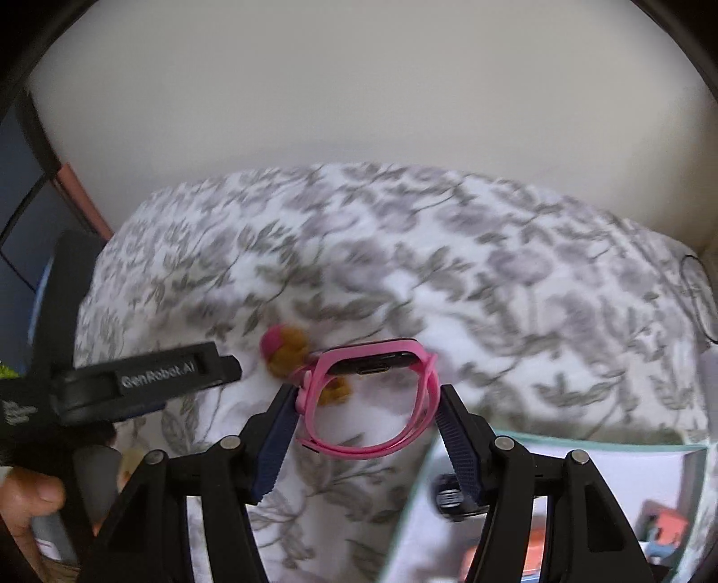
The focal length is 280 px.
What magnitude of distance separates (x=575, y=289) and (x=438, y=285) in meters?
0.143

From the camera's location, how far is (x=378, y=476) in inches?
6.59

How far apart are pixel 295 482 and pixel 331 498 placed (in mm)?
29

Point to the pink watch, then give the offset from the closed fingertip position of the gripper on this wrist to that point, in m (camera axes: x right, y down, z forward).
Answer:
[372,398], offset (0.005, 0.025, 0.068)

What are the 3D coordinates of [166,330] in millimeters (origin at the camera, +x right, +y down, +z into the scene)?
(-233, 17, 265)

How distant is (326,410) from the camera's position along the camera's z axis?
0.651 feet

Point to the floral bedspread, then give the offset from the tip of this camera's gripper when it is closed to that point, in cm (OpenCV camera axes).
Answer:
(493, 291), offset (11.3, -5.8, 9.6)

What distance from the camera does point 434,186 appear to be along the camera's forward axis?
1.037 ft

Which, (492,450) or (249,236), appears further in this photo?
(249,236)

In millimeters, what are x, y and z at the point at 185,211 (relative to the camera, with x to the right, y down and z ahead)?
(-345, -202, 423)

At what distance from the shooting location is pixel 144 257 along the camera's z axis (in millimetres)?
372

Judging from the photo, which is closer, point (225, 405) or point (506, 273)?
point (225, 405)

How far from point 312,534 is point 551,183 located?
1.546 ft

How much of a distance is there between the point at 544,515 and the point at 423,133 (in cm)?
43.7

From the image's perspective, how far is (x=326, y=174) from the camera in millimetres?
371

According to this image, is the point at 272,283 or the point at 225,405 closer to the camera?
the point at 225,405

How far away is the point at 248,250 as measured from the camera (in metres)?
0.311

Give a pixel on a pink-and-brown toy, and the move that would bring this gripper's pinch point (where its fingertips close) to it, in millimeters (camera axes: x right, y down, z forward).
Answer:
(285,350), offset (-58, -11, 66)

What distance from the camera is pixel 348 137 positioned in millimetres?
355

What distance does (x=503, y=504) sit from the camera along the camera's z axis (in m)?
0.047
